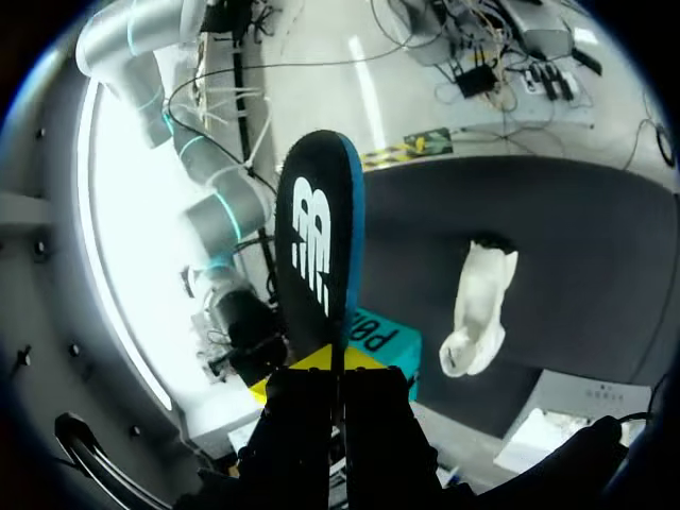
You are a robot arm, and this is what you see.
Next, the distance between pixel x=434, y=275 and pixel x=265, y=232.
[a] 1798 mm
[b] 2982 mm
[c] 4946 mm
b

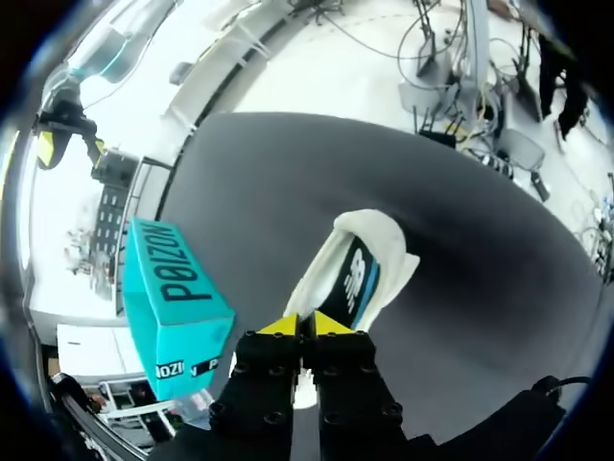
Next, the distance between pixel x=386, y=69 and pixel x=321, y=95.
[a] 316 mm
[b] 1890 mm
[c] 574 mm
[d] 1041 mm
c

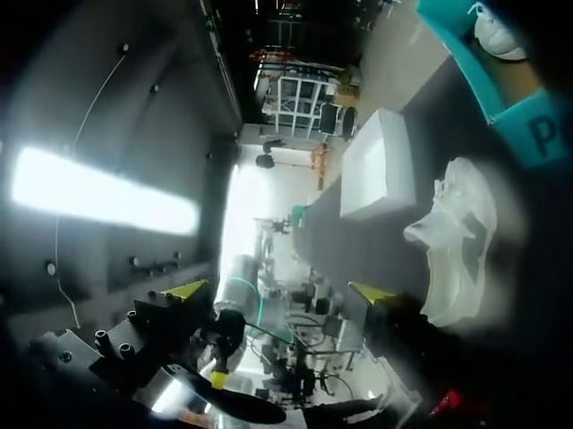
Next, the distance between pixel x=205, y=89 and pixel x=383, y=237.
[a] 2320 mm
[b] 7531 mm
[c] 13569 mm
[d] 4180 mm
d

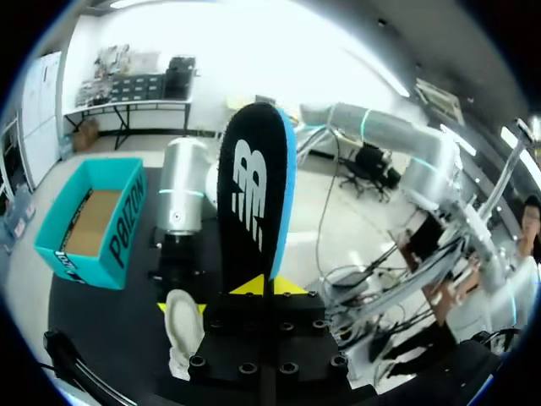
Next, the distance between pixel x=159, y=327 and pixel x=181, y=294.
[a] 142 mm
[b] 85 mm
a

